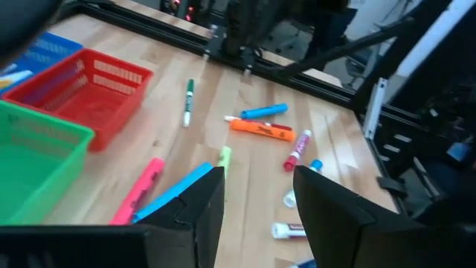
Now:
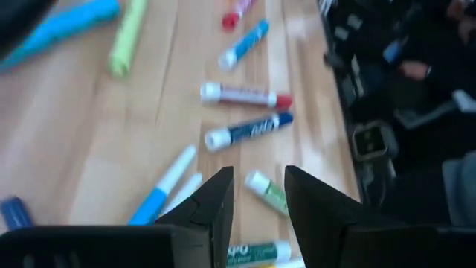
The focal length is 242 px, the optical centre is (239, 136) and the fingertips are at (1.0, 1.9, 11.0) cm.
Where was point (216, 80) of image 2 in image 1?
[284, 220]
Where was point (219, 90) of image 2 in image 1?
[287, 229]
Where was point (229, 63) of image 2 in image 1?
[293, 201]
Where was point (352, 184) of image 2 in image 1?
out of view
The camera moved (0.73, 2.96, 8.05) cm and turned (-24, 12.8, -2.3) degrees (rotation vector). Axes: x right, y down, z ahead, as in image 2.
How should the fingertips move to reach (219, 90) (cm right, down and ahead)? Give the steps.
In image 1: (287, 229)
Lens distortion: small
Without the rotation = (287, 229) rotated by (24, -12.8, 2.3) degrees = (229, 123)
Disparity in y = 123 - 90 = 33 px
Pixels from centre = 123 - 136 = -13 px
Depth = (focal length * move down - pixels from centre * move ahead) / disparity = (242 * 2.96 - (-13) * 8.05) / 33 = (716.32 - (-104.65)) / 33 = 820.97 / 33 = 24.9 cm
Right of the camera = (x - centre x) * depth / focal length = (219 - 239) * 24.9 / 242 = -2.1 cm
Down from the camera = (y - centre y) * depth / focal length = (90 - 136) * 24.9 / 242 = -4.7 cm
Offset = (right, down, depth) - fingertips = (-2.1, -4.7, 24.9) - (1.0, 1.9, 11.0) = (-3.1, -6.6, 13.9) cm
Would the fingertips close on that exact spot? no
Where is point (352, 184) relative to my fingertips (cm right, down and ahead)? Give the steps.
In image 1: out of view, so can't triangulate
Depth by eye ~ 32.6 cm
Right of the camera ~ 15.4 cm
Down from the camera ~ 6.5 cm
Offset = (right, down, depth) - fingertips = (15.4, 6.5, 32.6) - (1.0, 1.9, 11.0) = (14.4, 4.6, 21.6) cm
Would the fingertips close on that exact spot? no
